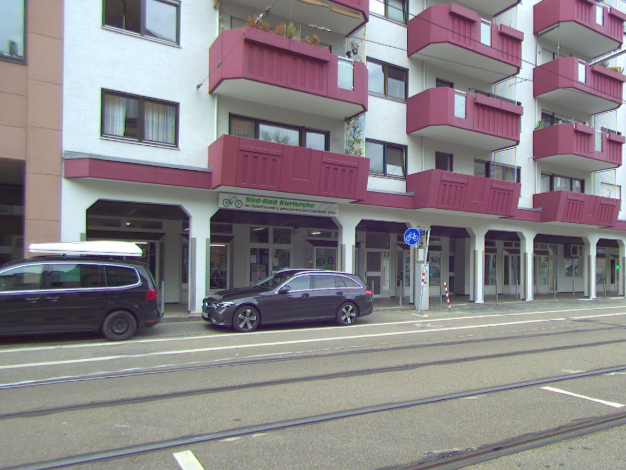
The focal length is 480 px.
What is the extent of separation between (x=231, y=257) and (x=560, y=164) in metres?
16.0

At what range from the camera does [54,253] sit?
1237cm

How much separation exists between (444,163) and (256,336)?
40.4 ft

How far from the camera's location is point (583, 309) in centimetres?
1588

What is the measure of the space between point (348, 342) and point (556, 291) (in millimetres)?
19131

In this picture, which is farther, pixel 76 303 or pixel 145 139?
pixel 145 139

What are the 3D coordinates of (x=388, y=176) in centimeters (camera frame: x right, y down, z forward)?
(276, -203, 1736)

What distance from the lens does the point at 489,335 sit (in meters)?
9.90

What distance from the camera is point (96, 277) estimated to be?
10.5m

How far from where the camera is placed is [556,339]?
9.24 metres

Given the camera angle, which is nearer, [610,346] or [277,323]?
[610,346]

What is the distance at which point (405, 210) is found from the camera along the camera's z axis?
17.7m

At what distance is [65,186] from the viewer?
12594 mm

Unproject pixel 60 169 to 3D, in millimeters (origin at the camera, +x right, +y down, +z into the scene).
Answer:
(-6176, -1517, 12540)

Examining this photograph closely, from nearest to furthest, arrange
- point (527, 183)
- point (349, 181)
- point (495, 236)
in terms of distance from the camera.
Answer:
1. point (349, 181)
2. point (527, 183)
3. point (495, 236)

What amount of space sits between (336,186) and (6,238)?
11.5 meters

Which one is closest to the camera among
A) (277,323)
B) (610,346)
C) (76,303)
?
(610,346)

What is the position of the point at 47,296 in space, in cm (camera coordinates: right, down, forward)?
(-525, 119, 1002)

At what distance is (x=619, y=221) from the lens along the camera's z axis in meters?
23.8

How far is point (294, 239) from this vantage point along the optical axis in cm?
1987

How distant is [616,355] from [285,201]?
33.5ft

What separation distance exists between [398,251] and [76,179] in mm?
13891

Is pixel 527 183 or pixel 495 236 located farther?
pixel 495 236
